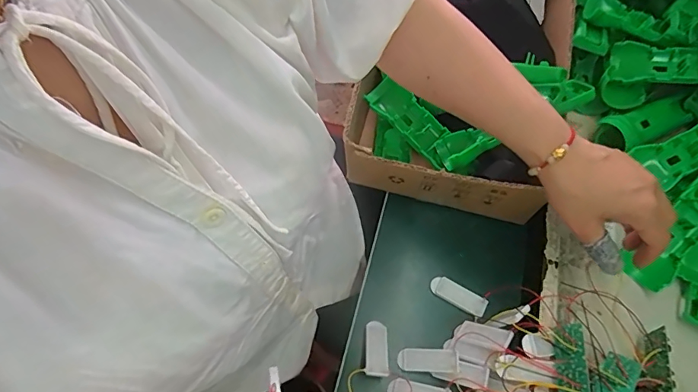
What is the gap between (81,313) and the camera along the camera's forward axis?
21.4 cm

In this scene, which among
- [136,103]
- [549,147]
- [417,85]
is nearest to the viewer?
[136,103]

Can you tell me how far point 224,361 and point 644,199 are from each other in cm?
33.0

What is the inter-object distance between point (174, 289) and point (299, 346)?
27.5 centimetres

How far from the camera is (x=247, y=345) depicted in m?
0.367

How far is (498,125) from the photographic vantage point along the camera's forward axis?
1.162 ft

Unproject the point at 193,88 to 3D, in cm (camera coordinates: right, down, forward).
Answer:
(-7.5, -5.2, 22.1)

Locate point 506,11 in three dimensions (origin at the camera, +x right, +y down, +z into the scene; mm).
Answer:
(179, -209, 510)

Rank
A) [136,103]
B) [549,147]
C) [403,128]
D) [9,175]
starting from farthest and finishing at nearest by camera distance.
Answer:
[403,128] → [549,147] → [136,103] → [9,175]

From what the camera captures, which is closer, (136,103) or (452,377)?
(136,103)

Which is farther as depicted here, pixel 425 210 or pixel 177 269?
pixel 425 210

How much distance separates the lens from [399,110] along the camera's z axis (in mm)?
486

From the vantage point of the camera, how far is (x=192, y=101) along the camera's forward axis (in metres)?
0.222

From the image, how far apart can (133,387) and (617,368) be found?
36.5 cm

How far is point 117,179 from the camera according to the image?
0.675 feet

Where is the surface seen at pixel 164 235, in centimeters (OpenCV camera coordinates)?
(-9.2, 2.0, 22.9)

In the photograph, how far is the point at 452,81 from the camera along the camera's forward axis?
13.88 inches

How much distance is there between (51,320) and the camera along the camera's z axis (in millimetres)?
206

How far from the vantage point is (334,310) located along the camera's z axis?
51.6 cm

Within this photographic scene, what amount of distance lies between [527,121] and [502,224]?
177 millimetres

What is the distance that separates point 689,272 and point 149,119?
0.501 m

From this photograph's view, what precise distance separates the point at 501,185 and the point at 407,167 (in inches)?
3.54

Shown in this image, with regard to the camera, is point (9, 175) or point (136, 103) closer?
point (9, 175)
